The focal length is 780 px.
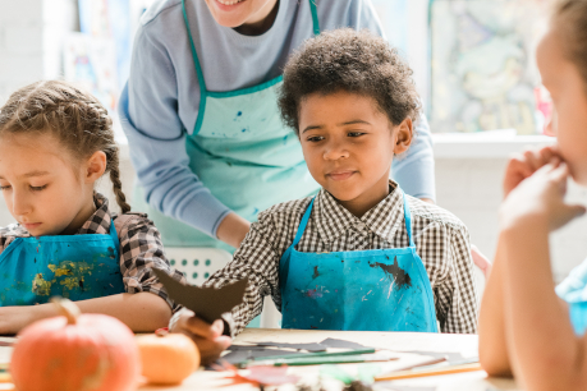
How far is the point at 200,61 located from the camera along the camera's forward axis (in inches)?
66.4

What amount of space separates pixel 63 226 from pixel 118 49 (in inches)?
63.7

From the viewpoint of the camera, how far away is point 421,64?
265 cm

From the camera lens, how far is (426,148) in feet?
5.20

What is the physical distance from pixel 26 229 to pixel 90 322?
2.38 feet

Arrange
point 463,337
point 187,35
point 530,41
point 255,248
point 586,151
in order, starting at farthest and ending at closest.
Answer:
1. point 530,41
2. point 187,35
3. point 255,248
4. point 463,337
5. point 586,151

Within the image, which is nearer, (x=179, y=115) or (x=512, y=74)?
(x=179, y=115)

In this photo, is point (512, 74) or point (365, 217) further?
point (512, 74)

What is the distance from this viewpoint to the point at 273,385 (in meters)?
0.83

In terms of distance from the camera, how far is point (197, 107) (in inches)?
67.7

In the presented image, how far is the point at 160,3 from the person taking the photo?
5.50 ft

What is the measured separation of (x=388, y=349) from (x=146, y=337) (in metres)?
0.31

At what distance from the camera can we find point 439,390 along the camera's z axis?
82cm

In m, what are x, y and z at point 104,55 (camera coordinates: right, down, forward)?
(-0.67, -0.50, 2.81)

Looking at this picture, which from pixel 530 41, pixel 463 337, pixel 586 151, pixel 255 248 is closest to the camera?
pixel 586 151

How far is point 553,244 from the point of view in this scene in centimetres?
244

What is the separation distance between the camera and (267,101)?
171cm

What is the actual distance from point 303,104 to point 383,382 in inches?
25.8

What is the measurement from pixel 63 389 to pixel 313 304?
1.89ft

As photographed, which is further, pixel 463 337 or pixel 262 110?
pixel 262 110

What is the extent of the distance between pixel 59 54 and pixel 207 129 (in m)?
1.13

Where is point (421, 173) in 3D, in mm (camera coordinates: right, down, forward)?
(256, -45, 1559)

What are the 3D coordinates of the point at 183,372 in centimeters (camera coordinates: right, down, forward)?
(-12, 19, 86)
